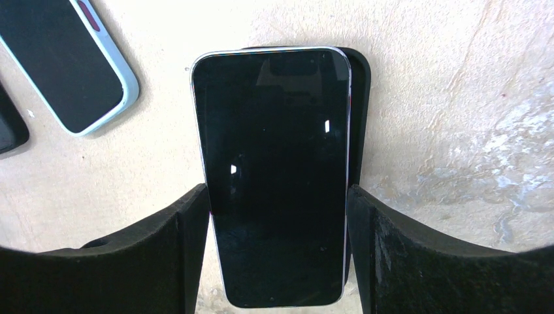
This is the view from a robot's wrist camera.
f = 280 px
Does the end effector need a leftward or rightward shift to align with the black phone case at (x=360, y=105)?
right
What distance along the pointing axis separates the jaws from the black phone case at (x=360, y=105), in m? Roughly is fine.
0.03 meters
